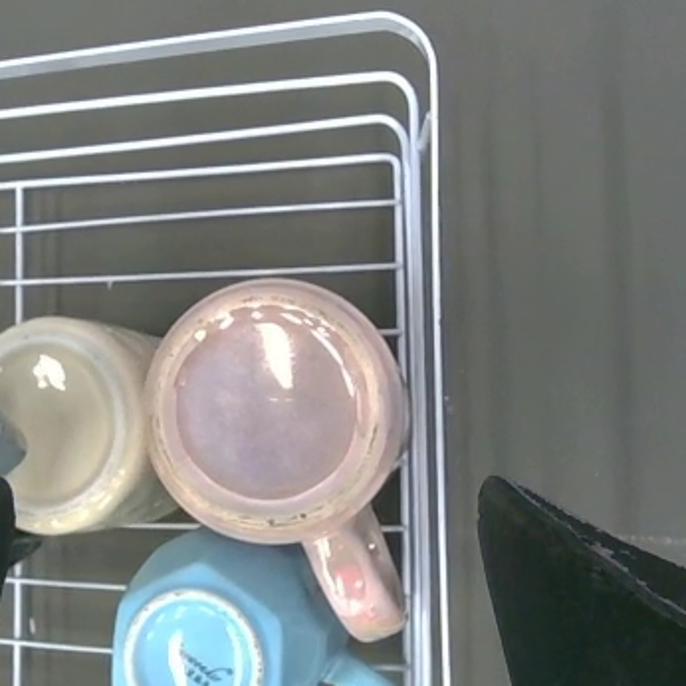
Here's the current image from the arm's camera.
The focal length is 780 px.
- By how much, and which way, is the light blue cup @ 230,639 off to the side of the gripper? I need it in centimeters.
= left by 0.7
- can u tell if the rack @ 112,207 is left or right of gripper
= left
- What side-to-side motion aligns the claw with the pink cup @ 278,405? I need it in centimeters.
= right by 0.9
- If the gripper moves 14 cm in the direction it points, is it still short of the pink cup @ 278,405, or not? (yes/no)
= No
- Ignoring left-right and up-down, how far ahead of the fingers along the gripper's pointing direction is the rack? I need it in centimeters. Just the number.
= 25.0
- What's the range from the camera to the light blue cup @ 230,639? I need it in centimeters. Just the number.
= 24.5
